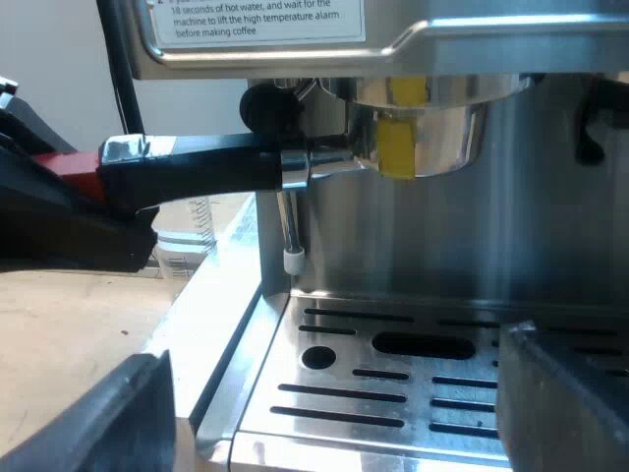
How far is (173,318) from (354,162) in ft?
0.590

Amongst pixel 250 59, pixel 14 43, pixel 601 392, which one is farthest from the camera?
pixel 14 43

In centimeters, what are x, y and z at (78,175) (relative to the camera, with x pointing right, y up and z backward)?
(-9.5, 2.8, -23.5)

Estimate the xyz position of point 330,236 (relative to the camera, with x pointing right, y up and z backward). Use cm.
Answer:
(0.4, 0.6, -35.5)

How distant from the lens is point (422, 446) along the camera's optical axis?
0.275 meters

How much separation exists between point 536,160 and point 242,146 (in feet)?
0.511

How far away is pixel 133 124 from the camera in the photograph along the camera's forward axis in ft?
3.174

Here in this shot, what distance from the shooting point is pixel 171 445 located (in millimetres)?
107

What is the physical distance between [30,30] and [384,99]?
0.952 metres

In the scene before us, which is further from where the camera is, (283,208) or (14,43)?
(14,43)

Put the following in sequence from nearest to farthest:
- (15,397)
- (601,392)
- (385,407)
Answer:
(601,392) → (385,407) → (15,397)

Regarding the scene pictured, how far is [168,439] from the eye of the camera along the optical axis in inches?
4.15

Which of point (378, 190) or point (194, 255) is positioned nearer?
point (378, 190)

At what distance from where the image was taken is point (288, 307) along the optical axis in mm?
368

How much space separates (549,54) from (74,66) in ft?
3.184

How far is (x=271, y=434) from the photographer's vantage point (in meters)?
0.287

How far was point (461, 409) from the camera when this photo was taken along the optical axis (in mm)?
291

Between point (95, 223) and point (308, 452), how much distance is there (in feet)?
0.457

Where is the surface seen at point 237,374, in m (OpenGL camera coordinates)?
(-0.047, -0.070, -0.328)

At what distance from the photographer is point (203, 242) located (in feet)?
1.443

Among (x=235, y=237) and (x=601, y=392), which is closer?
(x=601, y=392)

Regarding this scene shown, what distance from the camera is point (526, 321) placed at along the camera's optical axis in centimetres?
34.4

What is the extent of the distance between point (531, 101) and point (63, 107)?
36.75 inches
